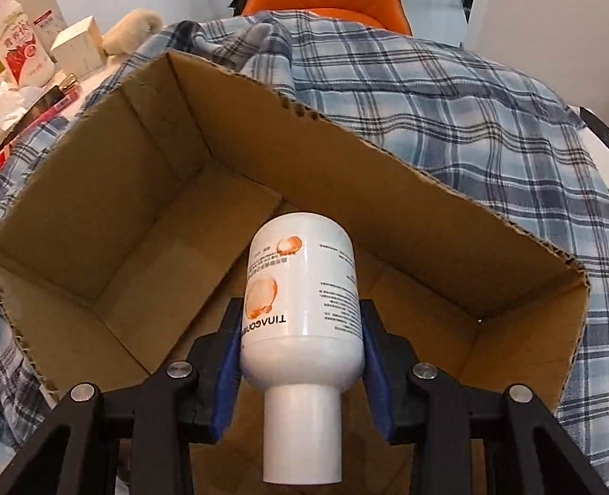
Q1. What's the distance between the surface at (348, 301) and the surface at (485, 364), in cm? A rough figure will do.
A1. approx 8 cm

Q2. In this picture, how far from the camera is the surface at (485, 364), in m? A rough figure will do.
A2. 0.13 m or so.

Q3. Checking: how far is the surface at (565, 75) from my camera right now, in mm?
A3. Roughly 978 mm from the viewpoint.

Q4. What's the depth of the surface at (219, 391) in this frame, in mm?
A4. About 76 mm.

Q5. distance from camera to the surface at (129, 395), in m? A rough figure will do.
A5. I'd say 0.07 m.

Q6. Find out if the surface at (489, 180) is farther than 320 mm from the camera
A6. no

